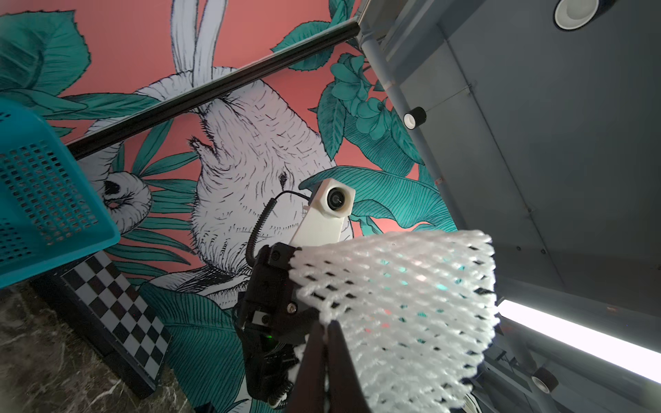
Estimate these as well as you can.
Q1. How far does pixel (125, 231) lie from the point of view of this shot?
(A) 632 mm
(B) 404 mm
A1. (A) 632 mm

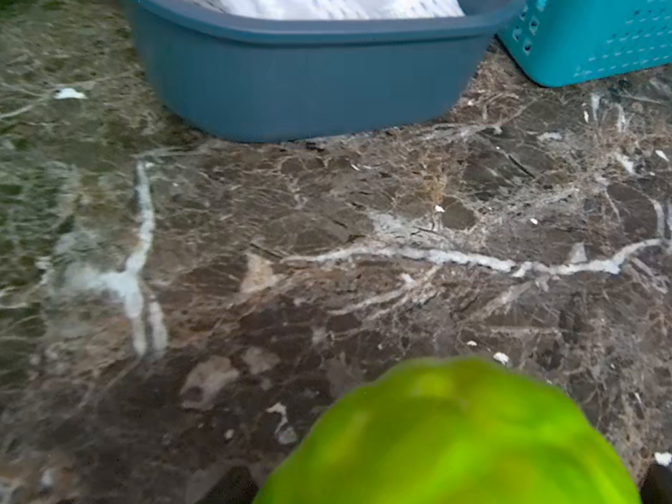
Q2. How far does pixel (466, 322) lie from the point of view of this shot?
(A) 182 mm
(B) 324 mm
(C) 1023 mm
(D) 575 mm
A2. (A) 182 mm

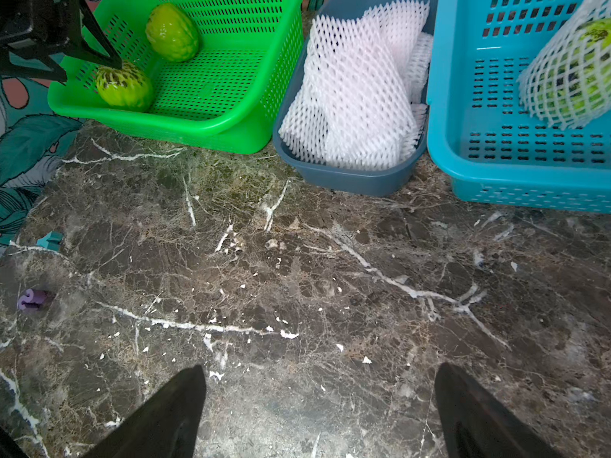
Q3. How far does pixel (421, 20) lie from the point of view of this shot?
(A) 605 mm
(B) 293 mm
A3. (B) 293 mm

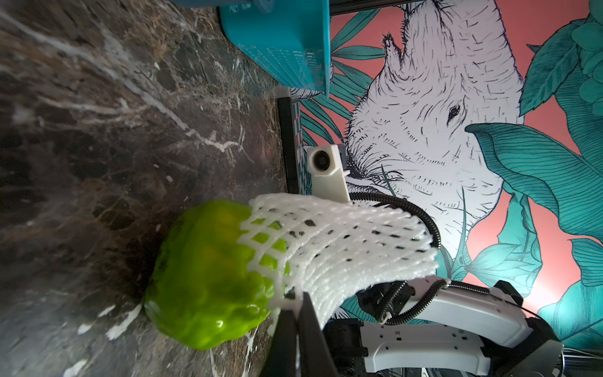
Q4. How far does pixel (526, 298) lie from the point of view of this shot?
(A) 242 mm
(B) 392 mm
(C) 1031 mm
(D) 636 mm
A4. (D) 636 mm

